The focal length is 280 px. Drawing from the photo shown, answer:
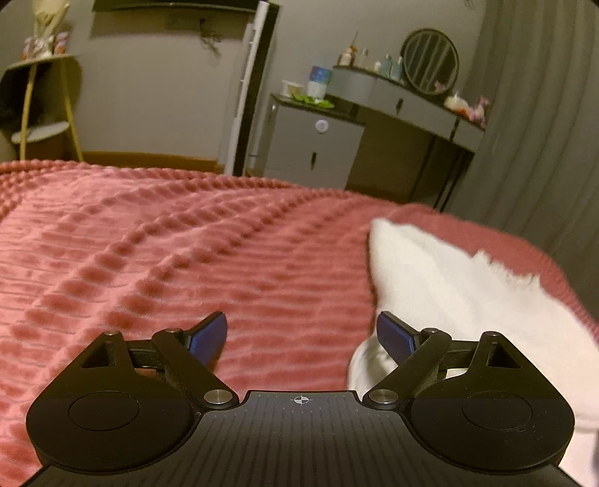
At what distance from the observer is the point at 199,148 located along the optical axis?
1.519 m

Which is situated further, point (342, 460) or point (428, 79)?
point (428, 79)

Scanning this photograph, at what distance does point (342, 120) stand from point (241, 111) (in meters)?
0.468

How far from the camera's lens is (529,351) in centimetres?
19.0

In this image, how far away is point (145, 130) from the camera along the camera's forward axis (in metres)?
1.390

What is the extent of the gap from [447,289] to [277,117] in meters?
1.024

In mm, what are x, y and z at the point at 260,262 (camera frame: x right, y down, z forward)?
(-31, 12, 213)

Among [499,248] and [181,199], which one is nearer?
[181,199]

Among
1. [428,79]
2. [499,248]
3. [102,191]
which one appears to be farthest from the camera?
[428,79]

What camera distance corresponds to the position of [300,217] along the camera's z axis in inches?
11.38

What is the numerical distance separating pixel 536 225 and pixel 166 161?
2.046 m

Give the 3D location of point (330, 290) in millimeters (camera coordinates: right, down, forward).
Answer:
(22, 33, 210)

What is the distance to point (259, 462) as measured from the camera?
0.041 metres

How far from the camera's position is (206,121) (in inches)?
56.26

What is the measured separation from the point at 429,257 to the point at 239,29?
5.065 ft

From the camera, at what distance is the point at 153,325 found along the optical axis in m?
0.134

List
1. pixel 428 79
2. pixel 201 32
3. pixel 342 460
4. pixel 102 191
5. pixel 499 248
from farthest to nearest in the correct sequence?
pixel 428 79, pixel 201 32, pixel 499 248, pixel 102 191, pixel 342 460

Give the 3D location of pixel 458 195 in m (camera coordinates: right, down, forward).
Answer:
(0.941, -0.306, 1.459)

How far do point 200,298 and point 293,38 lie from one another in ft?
4.833

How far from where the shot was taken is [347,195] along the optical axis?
373mm

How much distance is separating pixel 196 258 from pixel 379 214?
0.245m

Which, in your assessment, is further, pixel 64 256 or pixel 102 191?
pixel 102 191

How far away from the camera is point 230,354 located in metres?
0.136
